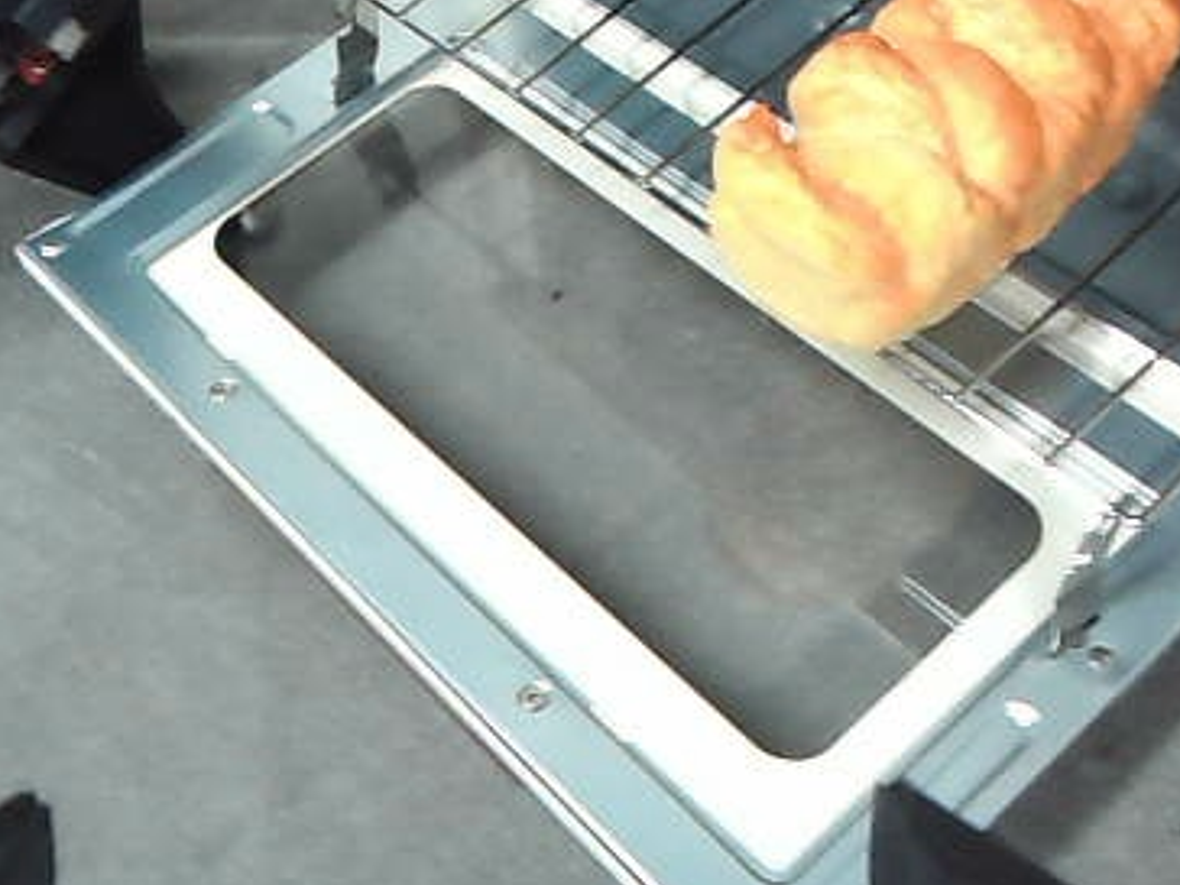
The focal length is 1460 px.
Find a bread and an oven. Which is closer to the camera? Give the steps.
Bread: pixel (957, 118), depth ≈ 28.9 cm
Oven: pixel (734, 572), depth ≈ 38.3 cm
Depths: 28.9 < 38.3
Closer: bread
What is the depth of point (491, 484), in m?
0.409
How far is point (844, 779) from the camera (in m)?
0.312
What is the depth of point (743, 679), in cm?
36.7
